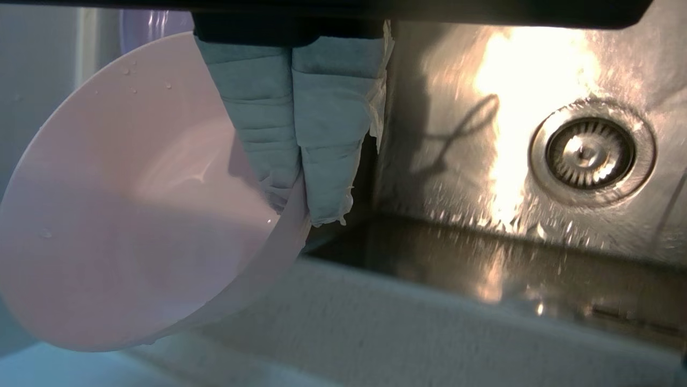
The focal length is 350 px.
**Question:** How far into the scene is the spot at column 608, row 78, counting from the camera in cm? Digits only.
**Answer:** 37.6

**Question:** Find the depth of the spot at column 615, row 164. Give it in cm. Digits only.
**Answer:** 38.1

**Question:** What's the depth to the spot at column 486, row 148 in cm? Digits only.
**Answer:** 42.7

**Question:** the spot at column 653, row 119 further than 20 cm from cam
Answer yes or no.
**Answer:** Yes

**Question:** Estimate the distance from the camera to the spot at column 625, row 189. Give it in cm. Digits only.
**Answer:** 38.0

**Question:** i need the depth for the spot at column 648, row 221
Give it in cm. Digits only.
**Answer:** 37.4

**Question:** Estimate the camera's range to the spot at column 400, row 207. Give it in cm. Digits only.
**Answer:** 46.5

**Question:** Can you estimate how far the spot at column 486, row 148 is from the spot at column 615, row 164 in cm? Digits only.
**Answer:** 13.6

